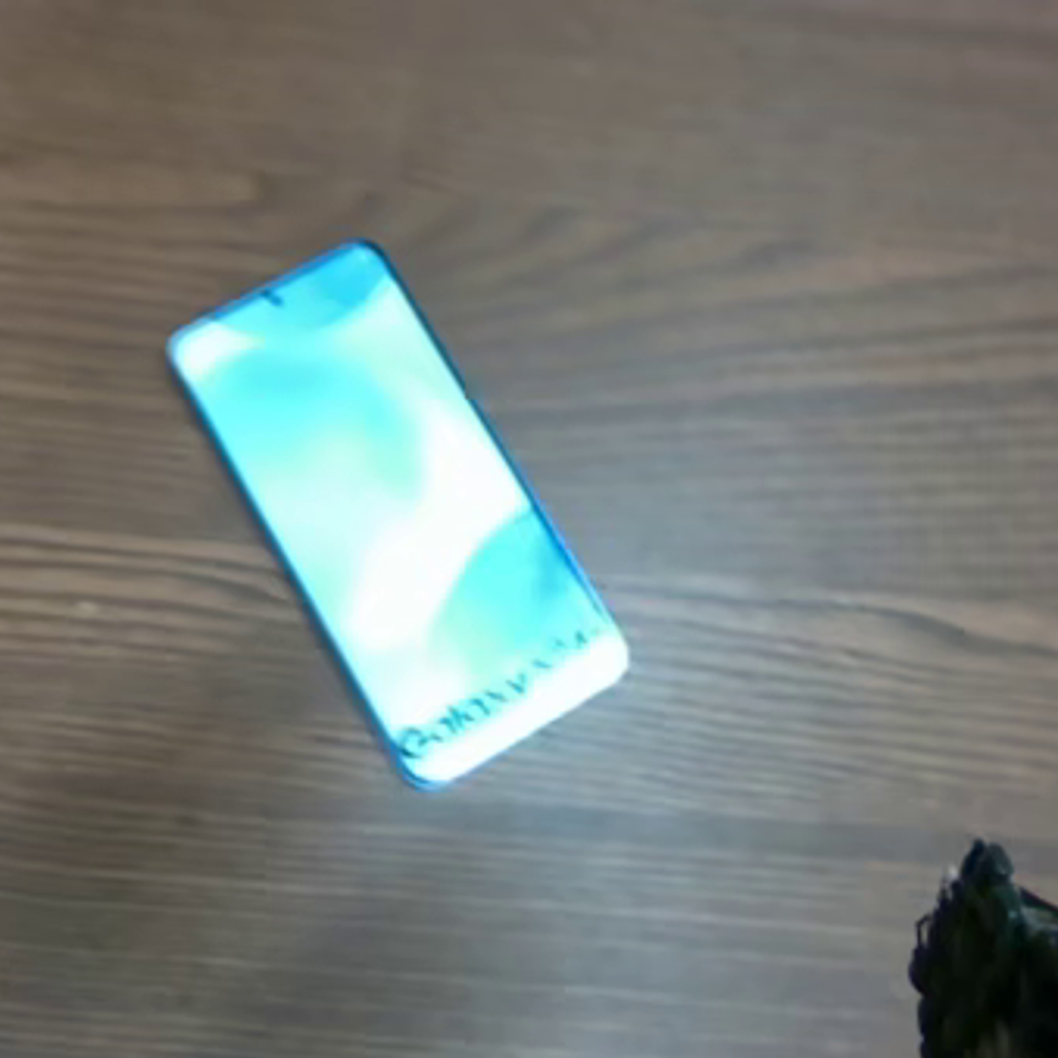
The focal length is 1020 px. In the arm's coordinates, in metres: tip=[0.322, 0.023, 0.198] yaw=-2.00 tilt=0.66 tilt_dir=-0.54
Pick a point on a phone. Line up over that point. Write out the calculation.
Phone: pixel (475, 638)
Going straight down, the gripper lands at: (403, 817)
Error right in the picture ~ 0.019 m
Error up in the picture ~ 0.052 m
Picture right, in the arm's axes = (cos(yaw), sin(yaw)) = (cos(-2.00), sin(-2.00)) = (-0.416, -0.909)
Picture up, in the arm's axes = (-sin(yaw), cos(yaw)) = (0.909, -0.416)
Move = error right * picture right + error up * picture up = 0.019 * (-0.416, -0.909) + 0.052 * (0.909, -0.416) = (0.039, -0.039) m
Target = tip + move = (0.322, 0.023) + (0.039, -0.039) = (0.361, -0.016) m
Length of the move = sqrt(0.039**2 + (-0.039)**2) = 0.055 m
Lined up to begin with (within 0.02 m)? 0.055 >= 0.02, so no
